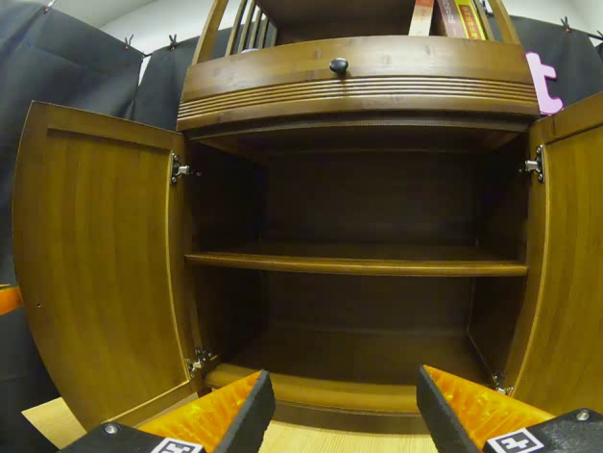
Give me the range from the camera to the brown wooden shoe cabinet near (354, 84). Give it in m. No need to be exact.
I'd estimate 0.38 m.
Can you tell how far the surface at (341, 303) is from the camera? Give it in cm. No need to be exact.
The depth is 81 cm.
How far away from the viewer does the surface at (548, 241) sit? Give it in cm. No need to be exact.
About 29 cm from the camera.
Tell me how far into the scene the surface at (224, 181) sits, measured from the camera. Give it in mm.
Looks like 624 mm.
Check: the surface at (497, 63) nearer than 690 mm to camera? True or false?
True.
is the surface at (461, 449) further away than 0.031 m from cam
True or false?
True.
